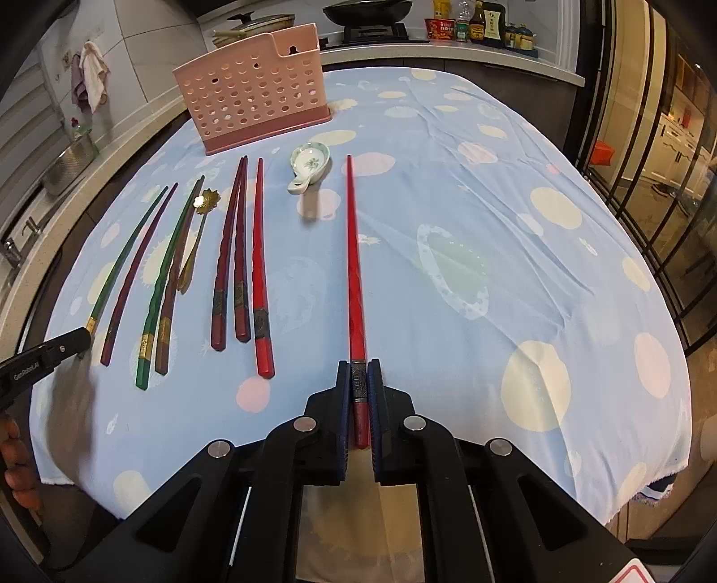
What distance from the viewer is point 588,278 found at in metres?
0.141

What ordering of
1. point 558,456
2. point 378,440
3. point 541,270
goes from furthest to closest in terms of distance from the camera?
1. point 541,270
2. point 558,456
3. point 378,440

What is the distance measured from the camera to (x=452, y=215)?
0.590 feet

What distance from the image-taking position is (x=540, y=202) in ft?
0.606

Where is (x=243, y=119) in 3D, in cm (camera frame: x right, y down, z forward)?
(-15.0, -23.3, 27.8)

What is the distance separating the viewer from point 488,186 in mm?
196

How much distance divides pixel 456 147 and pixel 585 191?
0.467ft

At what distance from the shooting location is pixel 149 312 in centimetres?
16.2

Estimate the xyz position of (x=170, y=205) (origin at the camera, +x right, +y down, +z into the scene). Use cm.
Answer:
(-21.4, -10.8, 24.5)

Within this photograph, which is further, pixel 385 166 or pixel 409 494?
pixel 385 166

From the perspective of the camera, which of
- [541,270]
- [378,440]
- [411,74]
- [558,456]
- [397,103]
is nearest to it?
[378,440]

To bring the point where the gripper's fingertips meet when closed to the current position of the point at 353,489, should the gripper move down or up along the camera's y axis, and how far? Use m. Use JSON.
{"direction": "down", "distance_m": 0.042}

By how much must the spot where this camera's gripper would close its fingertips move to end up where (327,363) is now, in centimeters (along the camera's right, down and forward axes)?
(-1.7, -0.6, 0.3)

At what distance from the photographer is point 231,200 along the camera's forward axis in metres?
0.221

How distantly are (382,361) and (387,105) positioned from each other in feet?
1.192

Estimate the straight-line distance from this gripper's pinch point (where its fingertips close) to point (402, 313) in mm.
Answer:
39

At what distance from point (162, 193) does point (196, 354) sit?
263 millimetres

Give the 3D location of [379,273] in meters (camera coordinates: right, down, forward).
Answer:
(0.011, -0.016, 0.159)

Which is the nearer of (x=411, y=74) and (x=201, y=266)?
(x=201, y=266)

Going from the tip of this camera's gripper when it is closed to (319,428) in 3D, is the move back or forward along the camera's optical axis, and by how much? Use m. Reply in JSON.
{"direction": "back", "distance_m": 0.057}

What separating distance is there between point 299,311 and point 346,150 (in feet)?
0.594

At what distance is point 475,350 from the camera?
126 mm

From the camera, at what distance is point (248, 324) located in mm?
149

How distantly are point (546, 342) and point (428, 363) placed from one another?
6.7 centimetres

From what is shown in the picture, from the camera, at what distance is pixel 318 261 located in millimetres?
169

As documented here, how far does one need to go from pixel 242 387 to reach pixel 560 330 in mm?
174

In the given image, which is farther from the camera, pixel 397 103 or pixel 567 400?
pixel 397 103
